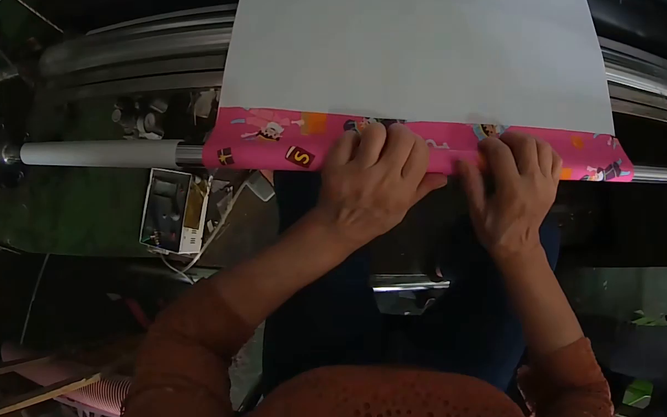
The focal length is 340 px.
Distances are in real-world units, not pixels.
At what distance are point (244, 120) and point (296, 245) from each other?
0.132 metres

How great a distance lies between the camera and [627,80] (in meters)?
0.303

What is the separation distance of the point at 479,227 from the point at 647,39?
51.5cm

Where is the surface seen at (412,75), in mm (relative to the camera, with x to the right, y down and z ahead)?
(78, -133, 315)

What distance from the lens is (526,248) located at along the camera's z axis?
0.928ft

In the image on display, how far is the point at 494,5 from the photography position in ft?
1.003

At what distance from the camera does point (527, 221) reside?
271 millimetres

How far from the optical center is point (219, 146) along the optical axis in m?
0.299

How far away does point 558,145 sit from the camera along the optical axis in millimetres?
305

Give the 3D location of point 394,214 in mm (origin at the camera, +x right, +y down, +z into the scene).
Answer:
(53, 5, 292)

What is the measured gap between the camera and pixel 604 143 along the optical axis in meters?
0.302

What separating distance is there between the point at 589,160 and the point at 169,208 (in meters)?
0.908

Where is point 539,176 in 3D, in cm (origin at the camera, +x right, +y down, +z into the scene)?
(18.1, -2.5, 25.7)

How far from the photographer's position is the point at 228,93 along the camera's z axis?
1.059 ft

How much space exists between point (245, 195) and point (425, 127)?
72.0cm

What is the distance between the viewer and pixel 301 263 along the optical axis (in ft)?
1.035
